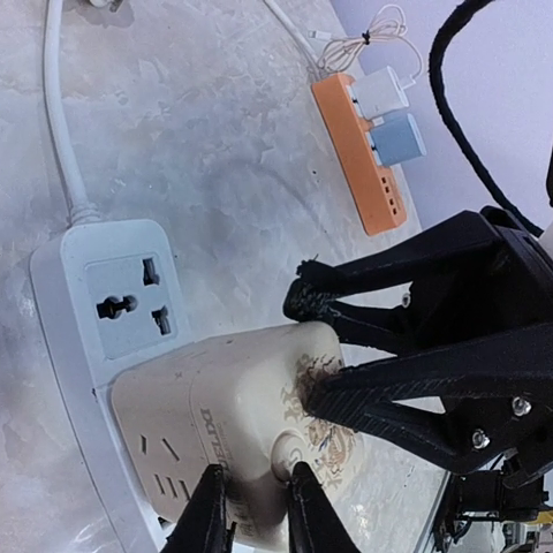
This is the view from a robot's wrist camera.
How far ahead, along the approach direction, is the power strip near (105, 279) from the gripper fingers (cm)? ~6.0 cm.
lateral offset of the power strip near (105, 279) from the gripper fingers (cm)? Left by 5.2 cm.
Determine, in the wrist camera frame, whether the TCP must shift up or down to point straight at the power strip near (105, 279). Up.
